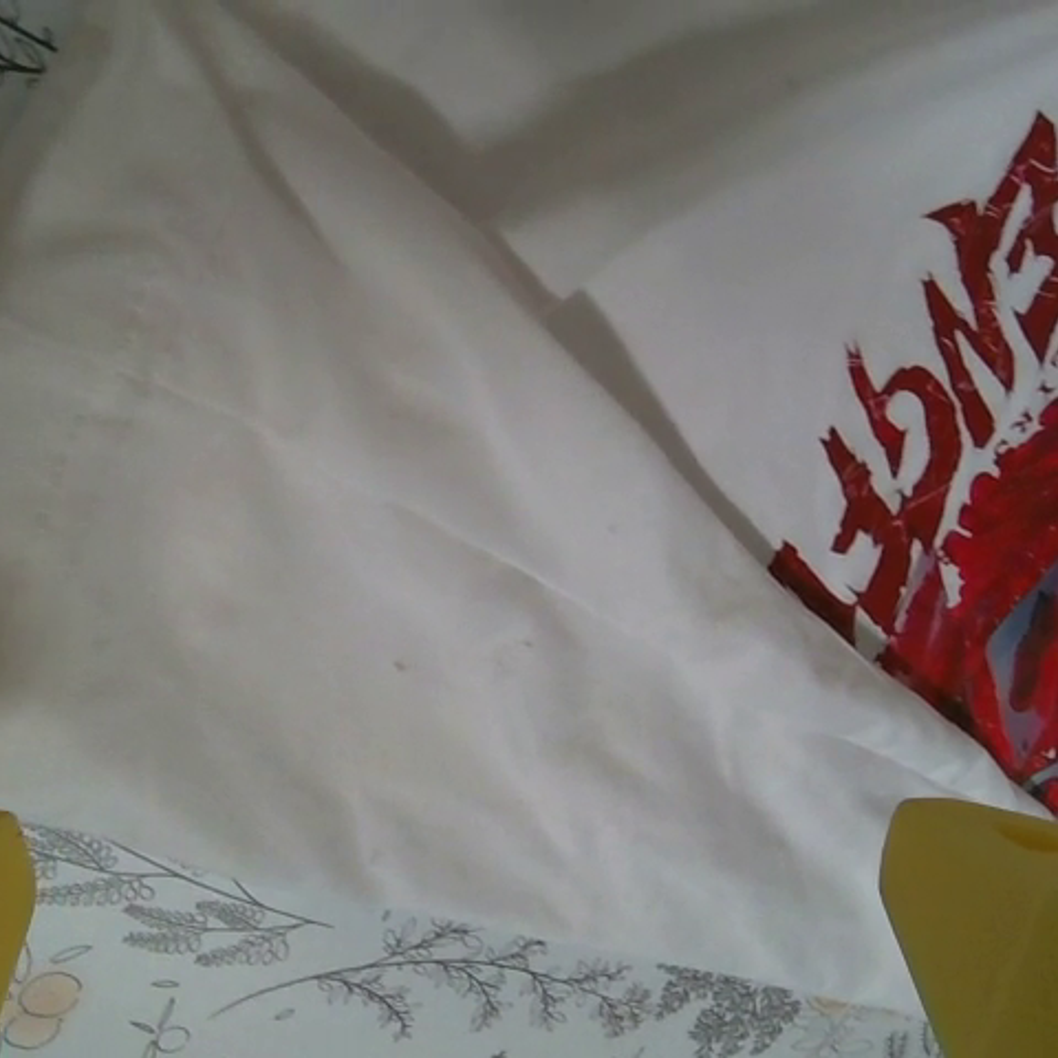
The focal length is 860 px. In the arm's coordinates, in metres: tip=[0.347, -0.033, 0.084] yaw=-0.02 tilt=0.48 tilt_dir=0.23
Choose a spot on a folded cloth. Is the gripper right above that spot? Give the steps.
Folded cloth: pixel (303, 554)
Spot straight below the gripper: (285, 624)
Error right in the picture ~ 0.005 m
Error up in the picture ~ 0.011 m
Picture right, in the arm's axes = (cos(yaw), sin(yaw)) = (cos(-0.02), sin(-0.02)) = (1.000, -0.020)
Picture up, in the arm's axes = (-sin(yaw), cos(yaw)) = (0.020, 1.000)
Move = error right * picture right + error up * picture up = 0.005 * (1.000, -0.020) + 0.011 * (0.020, 1.000) = (0.005, 0.011) m
New position = tip + move = (0.347, -0.033) + (0.005, 0.011) = (0.352, -0.022) m
Length of the move = sqrt(0.005**2 + 0.011**2) = 0.012 m
Lined up (within 0.02 m)? 0.012 < 0.02, so yes
